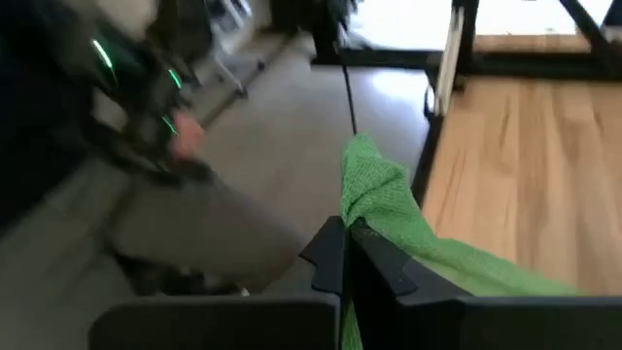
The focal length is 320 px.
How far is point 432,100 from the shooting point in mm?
499

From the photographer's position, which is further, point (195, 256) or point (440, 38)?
point (440, 38)

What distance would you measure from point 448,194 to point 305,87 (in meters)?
1.839

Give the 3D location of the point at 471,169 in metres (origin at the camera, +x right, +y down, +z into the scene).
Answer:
(0.194, -0.009, 0.391)

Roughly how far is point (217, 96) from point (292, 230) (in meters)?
1.871

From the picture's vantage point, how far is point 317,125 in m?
1.770

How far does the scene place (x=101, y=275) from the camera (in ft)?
1.475

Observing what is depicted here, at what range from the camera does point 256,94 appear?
6.977ft

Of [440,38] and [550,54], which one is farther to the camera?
[440,38]

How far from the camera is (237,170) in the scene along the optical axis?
5.321 feet

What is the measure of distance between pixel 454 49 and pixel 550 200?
265 mm

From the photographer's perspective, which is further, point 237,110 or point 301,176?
point 237,110

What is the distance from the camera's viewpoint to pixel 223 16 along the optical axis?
6.177ft

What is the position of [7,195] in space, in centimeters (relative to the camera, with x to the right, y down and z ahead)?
(-40.6, 2.5, 41.0)

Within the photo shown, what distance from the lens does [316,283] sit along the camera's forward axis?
63 mm

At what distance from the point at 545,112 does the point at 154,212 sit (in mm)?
597

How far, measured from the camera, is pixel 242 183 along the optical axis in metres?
1.551

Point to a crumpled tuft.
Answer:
(367,175)
